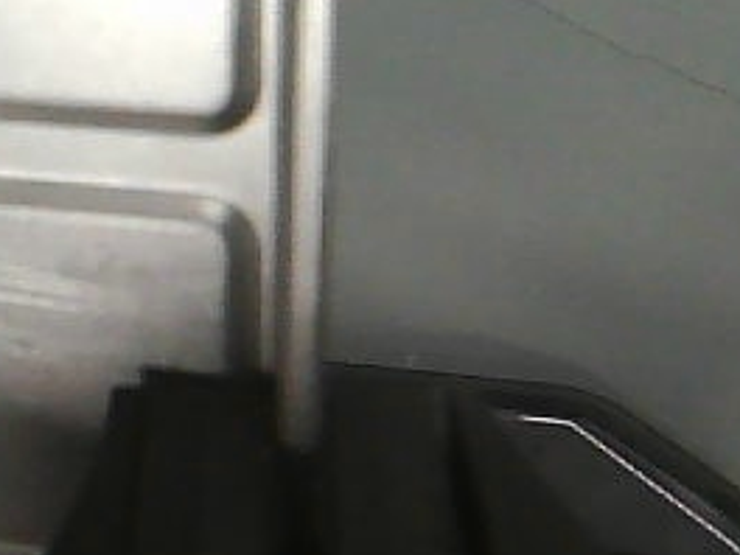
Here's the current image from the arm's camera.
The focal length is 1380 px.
Which of the point at x=113, y=68 and the point at x=399, y=306 is at the front, depth-wise?
point at x=113, y=68
distance camera the point at x=542, y=133
Report lengths in m. Round it. Just the number.
0.99
Compute the norm of the vector from the point at x=595, y=91 to the point at x=542, y=133. Report lengths in m. Round it. Just the number.
0.05
Measure the straight-line distance from the point at x=413, y=214 to the point at x=158, y=449. Report lengths in m. Round it. Just the number.
0.93
what's the real distance the point at x=169, y=270 to the point at x=113, y=68
Report lengths in m. Round it. Just the number.
0.02
Estimate the camera's range to the point at x=595, y=91. Report lengths in m. Round it. Just the number.
0.97
Between the point at x=158, y=449 and the point at x=413, y=214, which is nearer the lens?
point at x=158, y=449
